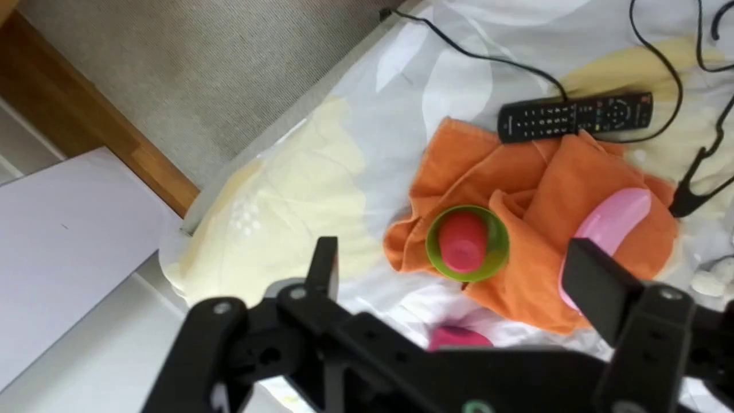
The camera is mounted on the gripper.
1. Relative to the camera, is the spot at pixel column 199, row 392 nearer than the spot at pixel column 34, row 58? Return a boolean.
true
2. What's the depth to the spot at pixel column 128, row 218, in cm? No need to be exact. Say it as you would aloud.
one hundred twenty-three centimetres
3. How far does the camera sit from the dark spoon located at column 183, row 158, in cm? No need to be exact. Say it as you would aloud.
dark spoon not found
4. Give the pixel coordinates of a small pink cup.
column 463, row 240
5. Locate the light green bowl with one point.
column 498, row 244
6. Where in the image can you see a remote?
column 573, row 117
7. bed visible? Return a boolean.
true
